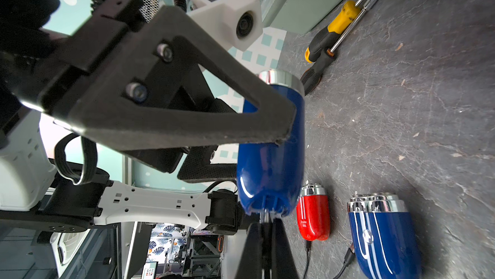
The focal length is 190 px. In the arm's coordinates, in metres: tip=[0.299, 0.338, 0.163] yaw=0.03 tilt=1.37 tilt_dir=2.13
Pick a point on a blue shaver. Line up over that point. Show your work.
Blue shaver: at (388, 255)
Spot straight below the gripper: (451, 246)
Error right in the picture ~ -0.033 m
Error up in the picture ~ -0.006 m
Picture right, in the arm's axes = (cos(yaw), sin(yaw)) = (cos(0.03), sin(0.03)) = (1.000, 0.030)
Picture up, in the arm's axes = (-sin(yaw), cos(yaw)) = (-0.030, 1.000)
Move = error right * picture right + error up * picture up = -0.033 * (1.000, 0.030) + (-0.006) * (-0.030, 1.000) = (-0.033, -0.007) m
New position = tip + move = (0.299, 0.338) + (-0.033, -0.007) = (0.266, 0.331) m
Distance to move = sqrt((-0.033)**2 + (-0.007)**2) = 0.034 m
Lined up to begin with (within 0.02 m)? 0.034 >= 0.02, so no
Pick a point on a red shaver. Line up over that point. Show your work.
Red shaver: at (311, 208)
Spot straight below the gripper: (451, 246)
Error right in the picture ~ -0.131 m
Error up in the picture ~ 0.045 m
Picture right, in the arm's axes = (cos(yaw), sin(yaw)) = (cos(0.03), sin(0.03)) = (1.000, 0.030)
Picture up, in the arm's axes = (-sin(yaw), cos(yaw)) = (-0.030, 1.000)
Move = error right * picture right + error up * picture up = -0.131 * (1.000, 0.030) + 0.045 * (-0.030, 1.000) = (-0.132, 0.041) m
New position = tip + move = (0.299, 0.338) + (-0.132, 0.041) = (0.167, 0.379) m
Distance to move = sqrt((-0.132)**2 + 0.041**2) = 0.138 m
Lined up to begin with (within 0.02 m)? 0.138 >= 0.02, so no
